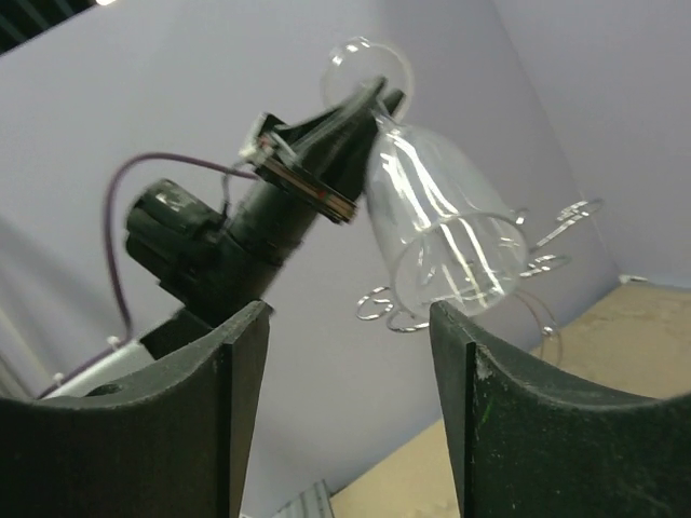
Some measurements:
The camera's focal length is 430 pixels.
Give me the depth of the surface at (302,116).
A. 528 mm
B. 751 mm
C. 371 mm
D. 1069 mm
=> B
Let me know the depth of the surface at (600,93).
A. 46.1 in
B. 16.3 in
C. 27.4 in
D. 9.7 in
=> C
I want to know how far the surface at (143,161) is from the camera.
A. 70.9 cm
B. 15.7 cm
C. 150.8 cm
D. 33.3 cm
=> A
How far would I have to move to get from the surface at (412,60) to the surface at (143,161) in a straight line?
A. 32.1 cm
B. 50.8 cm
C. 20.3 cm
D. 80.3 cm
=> B
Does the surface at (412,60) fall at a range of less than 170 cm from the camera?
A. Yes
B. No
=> A
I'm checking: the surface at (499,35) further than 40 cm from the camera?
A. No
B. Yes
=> B
